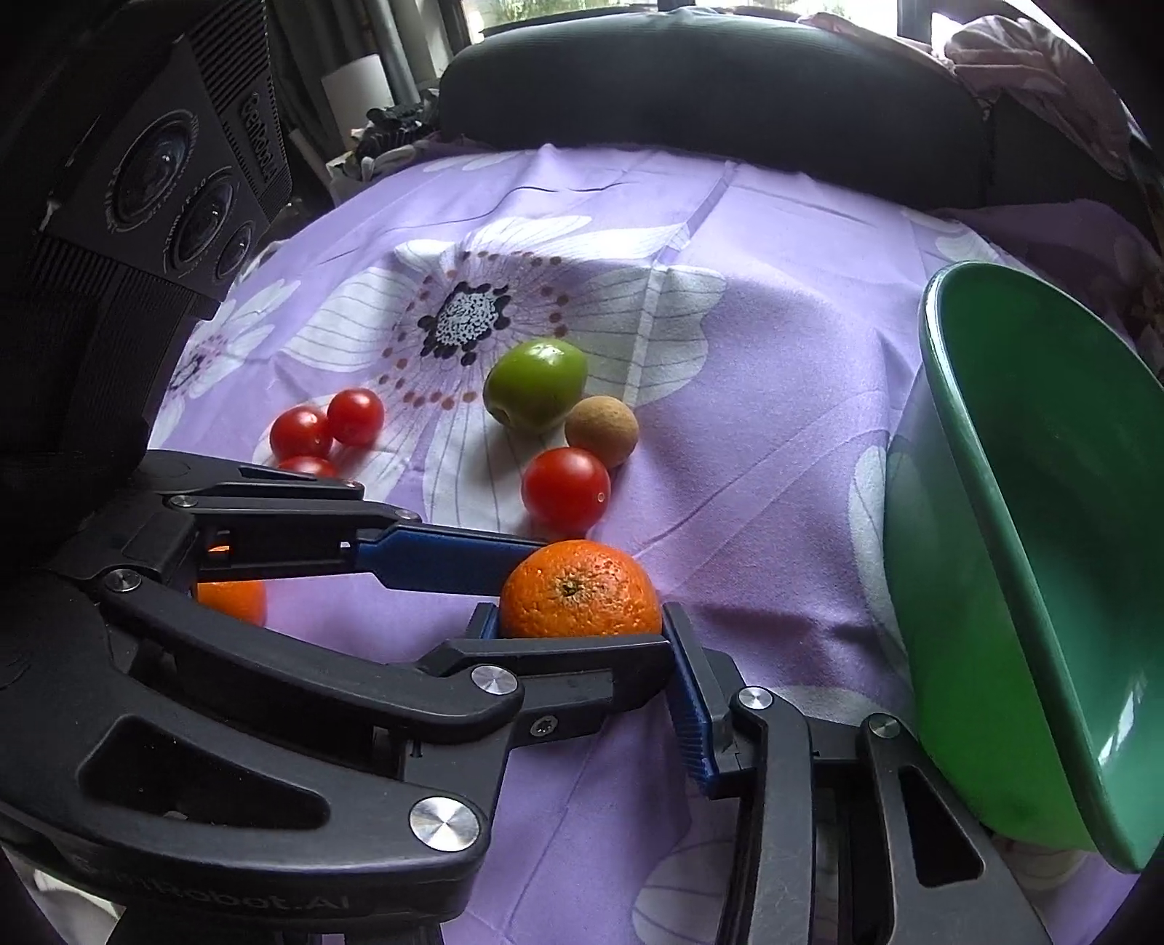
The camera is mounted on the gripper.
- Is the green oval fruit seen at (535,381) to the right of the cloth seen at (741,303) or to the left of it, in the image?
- Left
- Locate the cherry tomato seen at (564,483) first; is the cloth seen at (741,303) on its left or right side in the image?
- Right
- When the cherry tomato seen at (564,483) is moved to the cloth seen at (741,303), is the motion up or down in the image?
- Up
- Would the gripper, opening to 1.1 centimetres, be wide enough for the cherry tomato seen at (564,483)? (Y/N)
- N
